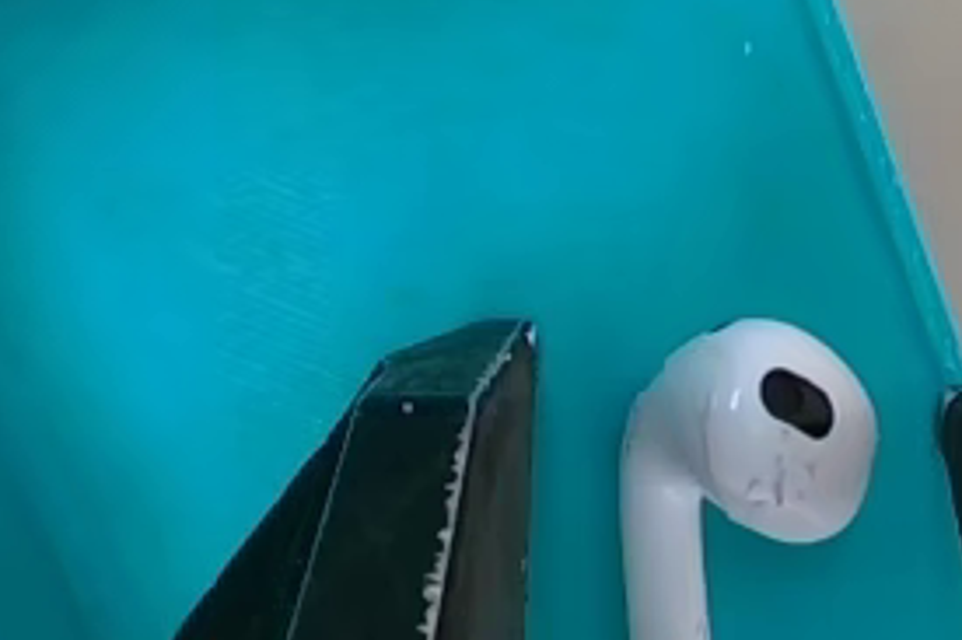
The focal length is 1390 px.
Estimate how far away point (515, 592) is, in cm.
9.9
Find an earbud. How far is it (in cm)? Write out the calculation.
Pixel: (753, 421)
Endpoints: (626, 604), (831, 351)
Apparent size = √((831 - 626)² + (604 - 351)²) = 326 px
True size ≈ 2.6 cm
Distance = focal length × true size / apparent size = 1390 × 2.6 / 326 = 11.1 cm
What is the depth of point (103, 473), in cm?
11.4
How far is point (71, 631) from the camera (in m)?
0.11
